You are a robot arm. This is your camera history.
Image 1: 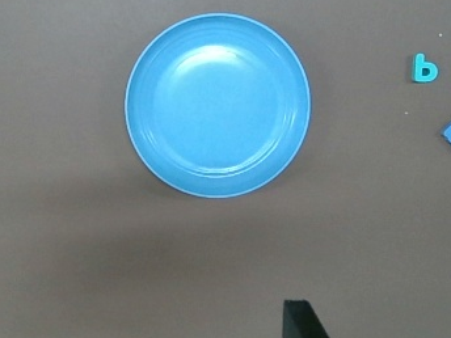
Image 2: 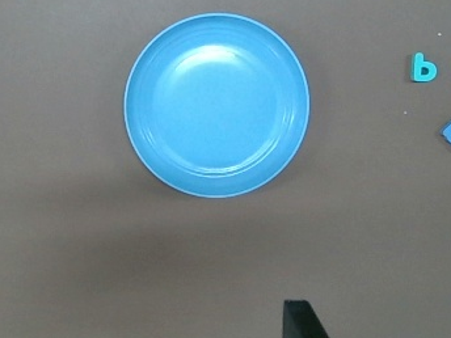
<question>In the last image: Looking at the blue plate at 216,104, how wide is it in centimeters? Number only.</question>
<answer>19.8</answer>
